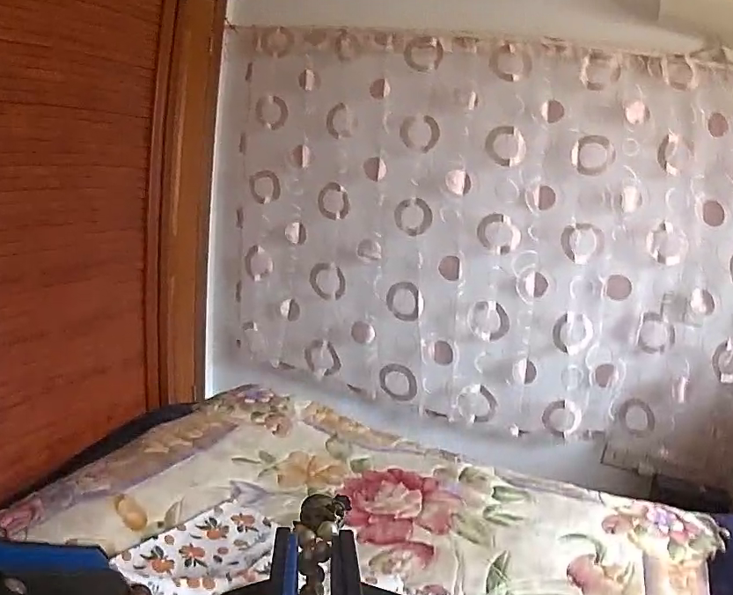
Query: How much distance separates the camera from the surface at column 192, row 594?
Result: 64.8 centimeters
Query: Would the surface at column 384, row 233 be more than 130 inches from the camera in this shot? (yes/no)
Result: no
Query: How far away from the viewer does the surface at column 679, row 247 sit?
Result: 168.0 centimeters
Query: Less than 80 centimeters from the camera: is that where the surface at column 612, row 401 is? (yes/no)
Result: no
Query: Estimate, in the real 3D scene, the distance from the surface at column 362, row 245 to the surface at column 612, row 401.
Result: 111.2 centimeters
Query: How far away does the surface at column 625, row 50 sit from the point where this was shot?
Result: 166.5 centimeters
